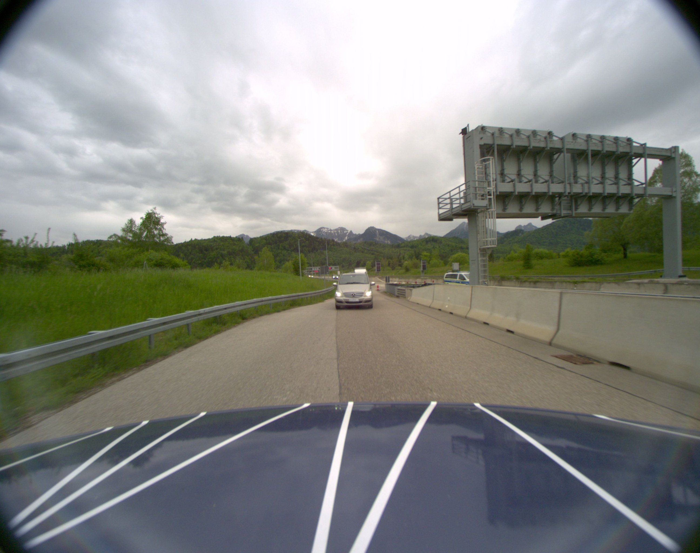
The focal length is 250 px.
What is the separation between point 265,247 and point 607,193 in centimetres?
6634

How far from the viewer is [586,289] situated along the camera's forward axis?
2032cm

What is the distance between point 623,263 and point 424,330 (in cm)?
5098

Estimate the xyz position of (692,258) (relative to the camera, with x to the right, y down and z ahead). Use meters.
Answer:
(46.22, -2.86, 33.26)

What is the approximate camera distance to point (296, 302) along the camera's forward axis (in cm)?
1481

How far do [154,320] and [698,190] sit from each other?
56.4m

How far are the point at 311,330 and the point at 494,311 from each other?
5604 mm

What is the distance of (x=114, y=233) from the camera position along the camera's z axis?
46818 mm

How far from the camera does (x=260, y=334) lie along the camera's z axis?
7.51 m

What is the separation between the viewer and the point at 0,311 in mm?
5576

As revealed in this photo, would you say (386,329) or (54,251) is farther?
(54,251)

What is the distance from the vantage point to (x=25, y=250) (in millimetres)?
11125

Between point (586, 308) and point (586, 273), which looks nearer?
point (586, 308)

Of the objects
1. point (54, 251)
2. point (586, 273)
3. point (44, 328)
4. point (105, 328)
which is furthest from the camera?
point (586, 273)

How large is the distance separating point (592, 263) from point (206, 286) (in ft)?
189

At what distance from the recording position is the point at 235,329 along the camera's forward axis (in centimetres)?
832

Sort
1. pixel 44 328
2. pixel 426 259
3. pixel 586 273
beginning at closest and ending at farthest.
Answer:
pixel 44 328, pixel 586 273, pixel 426 259

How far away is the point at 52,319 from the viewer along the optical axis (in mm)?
5864

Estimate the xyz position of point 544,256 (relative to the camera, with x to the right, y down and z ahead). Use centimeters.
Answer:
(5010, -580, 6372)

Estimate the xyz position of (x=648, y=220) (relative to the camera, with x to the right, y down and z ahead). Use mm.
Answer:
(41190, -8135, 34070)

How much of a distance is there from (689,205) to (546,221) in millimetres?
34807

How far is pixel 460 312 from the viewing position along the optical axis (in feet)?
30.5

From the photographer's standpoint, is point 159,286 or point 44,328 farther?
point 159,286
